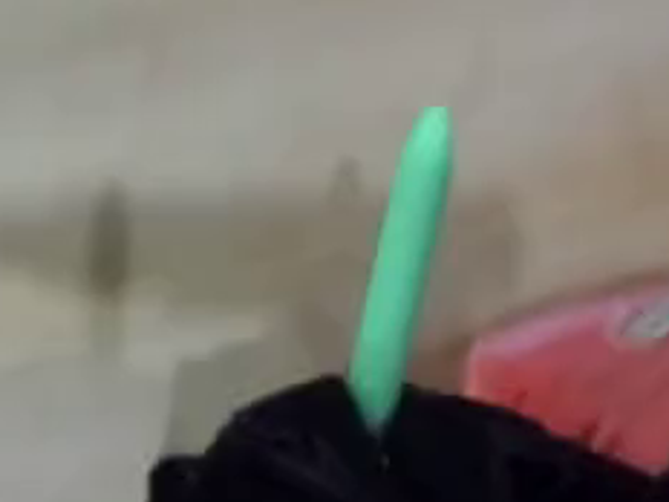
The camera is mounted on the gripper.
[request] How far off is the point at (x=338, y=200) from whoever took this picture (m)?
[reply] About 0.329 m from the camera.
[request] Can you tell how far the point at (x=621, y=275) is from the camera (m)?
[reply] About 0.344 m from the camera.
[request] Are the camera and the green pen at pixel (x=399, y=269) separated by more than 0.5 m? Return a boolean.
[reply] False
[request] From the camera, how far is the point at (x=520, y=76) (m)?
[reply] Depth: 0.345 m.
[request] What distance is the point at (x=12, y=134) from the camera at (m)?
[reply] It's 0.312 m away.
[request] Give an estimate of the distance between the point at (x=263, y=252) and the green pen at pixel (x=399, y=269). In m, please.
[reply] I'd say 0.131 m.
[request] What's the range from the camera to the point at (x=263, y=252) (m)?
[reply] About 0.323 m.
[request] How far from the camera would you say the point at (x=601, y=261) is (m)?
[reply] About 0.343 m from the camera.
